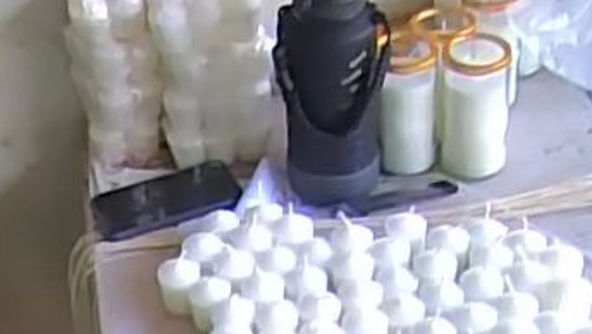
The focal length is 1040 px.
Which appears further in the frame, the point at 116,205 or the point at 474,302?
the point at 116,205

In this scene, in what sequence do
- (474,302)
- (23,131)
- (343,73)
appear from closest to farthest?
(474,302), (343,73), (23,131)

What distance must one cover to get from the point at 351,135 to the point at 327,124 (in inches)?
1.06

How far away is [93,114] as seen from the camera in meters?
1.182

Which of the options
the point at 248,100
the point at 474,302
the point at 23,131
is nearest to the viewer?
the point at 474,302

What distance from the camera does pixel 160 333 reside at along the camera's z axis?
0.964 metres

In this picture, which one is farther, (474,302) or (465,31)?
(465,31)

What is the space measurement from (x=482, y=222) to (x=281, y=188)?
245 mm

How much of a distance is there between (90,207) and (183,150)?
0.403 feet

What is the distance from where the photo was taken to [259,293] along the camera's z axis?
95.3 centimetres

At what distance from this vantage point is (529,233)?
1.006 m

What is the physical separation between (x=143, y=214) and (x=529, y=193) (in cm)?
43.2

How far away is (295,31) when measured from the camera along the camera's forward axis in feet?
3.433

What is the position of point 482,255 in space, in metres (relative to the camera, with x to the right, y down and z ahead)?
(0.174, 0.083, 0.980)

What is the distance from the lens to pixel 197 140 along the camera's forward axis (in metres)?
1.173

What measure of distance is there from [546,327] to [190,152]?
0.462 metres

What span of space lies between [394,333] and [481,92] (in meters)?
0.326

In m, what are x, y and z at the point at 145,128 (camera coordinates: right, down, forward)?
(-0.173, -0.044, 1.191)

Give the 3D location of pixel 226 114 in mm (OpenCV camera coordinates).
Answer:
(-77, -58, 1141)

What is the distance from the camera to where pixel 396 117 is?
112.6cm

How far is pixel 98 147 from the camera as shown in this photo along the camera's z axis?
119.3 cm

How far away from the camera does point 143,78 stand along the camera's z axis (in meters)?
1.164

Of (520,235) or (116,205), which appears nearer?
(520,235)
